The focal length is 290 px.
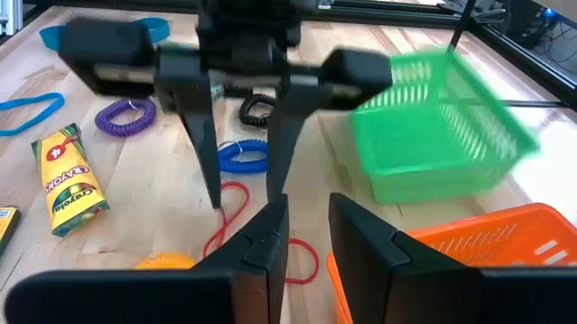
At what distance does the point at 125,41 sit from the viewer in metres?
0.146

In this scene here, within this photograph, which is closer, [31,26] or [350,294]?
[350,294]

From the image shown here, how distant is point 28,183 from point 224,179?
14.7 centimetres

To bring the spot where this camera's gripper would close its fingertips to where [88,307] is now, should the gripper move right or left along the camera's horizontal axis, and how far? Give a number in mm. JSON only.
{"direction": "left", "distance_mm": 36}

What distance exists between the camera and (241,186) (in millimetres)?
240

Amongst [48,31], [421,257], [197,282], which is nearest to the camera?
[197,282]

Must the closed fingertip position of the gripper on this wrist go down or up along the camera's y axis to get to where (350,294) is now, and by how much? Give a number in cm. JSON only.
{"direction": "down", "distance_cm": 2.0}

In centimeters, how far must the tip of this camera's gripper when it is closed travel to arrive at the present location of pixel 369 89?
10.8

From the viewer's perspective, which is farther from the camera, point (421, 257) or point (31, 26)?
point (31, 26)

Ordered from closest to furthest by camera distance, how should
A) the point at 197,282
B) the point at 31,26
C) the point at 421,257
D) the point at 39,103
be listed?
the point at 197,282, the point at 421,257, the point at 39,103, the point at 31,26

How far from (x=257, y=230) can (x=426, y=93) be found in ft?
0.984

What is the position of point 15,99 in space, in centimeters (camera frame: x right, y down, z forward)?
(-26.8, -6.1, 28.7)

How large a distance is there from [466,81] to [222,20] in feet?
0.823

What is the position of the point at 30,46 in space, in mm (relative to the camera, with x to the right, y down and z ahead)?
(-320, -142, 361)

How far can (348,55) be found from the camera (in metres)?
0.180

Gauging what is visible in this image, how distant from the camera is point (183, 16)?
0.472 meters

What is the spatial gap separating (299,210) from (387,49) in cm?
34.3

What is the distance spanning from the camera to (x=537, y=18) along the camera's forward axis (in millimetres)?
2581

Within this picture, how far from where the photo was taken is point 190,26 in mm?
450

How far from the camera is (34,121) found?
0.870 ft

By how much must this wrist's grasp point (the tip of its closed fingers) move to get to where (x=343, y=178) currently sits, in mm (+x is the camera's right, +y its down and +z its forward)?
(38, -3, 150)

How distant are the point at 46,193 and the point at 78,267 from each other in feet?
0.196

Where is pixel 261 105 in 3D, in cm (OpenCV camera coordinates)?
(-3.0, -6.0, 32.0)

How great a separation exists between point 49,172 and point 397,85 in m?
0.314

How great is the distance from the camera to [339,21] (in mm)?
517

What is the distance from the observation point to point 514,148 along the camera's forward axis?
0.235 m

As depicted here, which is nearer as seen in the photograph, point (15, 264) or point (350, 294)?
point (350, 294)
